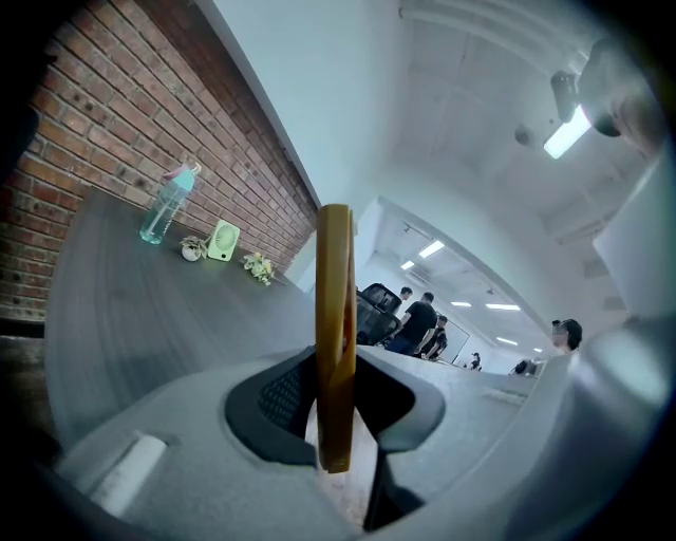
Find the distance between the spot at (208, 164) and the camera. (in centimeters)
approx. 53.5 centimetres
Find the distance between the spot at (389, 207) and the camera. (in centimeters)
approx. 197.9 centimetres
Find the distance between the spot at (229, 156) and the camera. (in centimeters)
approx. 59.7 centimetres
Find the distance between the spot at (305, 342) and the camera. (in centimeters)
approx. 52.5 centimetres
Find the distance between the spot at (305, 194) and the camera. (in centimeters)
approx. 128.0 centimetres
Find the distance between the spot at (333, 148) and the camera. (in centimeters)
approx. 97.3 centimetres
